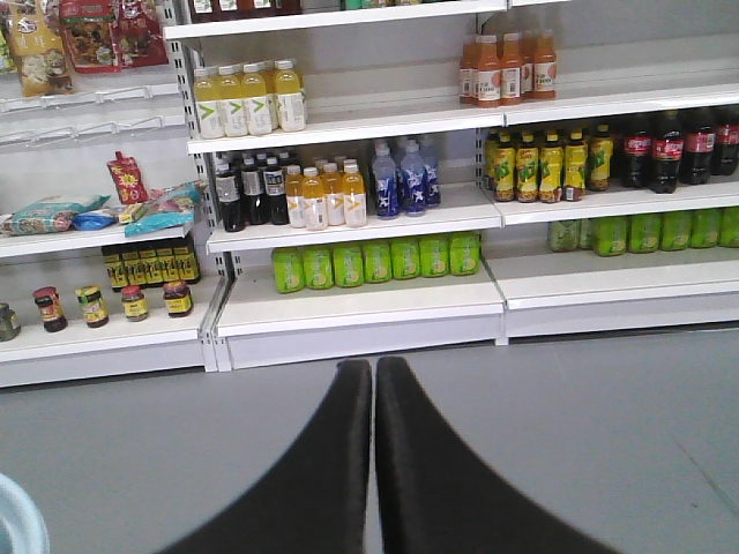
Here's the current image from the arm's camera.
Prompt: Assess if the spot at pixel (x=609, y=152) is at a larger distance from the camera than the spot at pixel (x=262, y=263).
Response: No.

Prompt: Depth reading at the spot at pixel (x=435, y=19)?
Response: Maybe 5.9 feet.

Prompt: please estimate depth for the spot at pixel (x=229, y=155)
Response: 5.9 feet or so.

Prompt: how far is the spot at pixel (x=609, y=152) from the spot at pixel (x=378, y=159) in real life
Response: It's about 2.4 feet.

